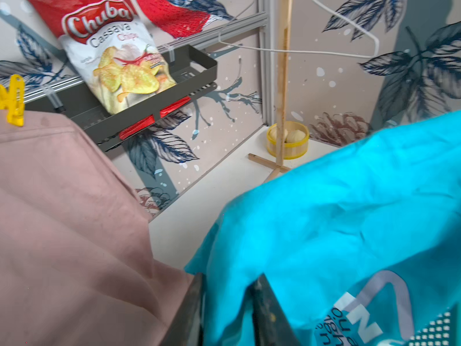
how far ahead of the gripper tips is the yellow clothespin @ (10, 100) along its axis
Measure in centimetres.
15.7
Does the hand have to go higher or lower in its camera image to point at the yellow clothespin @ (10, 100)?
up
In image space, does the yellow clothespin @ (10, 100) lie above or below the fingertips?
above
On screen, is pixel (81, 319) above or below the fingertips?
below
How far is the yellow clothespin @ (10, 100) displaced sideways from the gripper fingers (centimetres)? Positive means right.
-23.3
